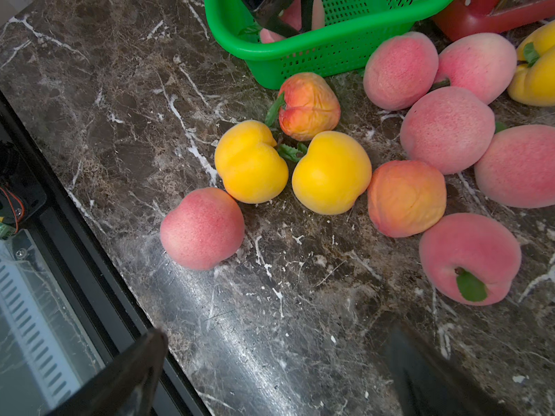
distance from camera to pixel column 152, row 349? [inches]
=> It's 3.4 inches away.
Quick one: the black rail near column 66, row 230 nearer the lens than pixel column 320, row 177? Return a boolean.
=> False
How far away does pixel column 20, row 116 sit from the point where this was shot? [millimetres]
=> Close to 359 millimetres.
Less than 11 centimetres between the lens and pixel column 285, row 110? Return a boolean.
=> False
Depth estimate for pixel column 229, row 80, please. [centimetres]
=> 33.8 centimetres.
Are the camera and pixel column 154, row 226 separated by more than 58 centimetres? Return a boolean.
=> False
